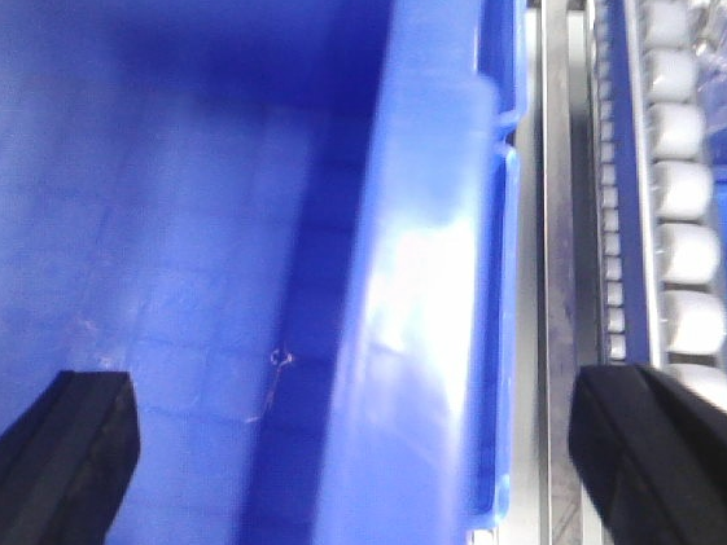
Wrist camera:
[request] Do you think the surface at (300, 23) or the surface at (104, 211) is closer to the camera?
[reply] surface at (300, 23)
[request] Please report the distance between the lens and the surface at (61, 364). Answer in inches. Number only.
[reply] 10.5
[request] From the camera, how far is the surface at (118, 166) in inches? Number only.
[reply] 11.7
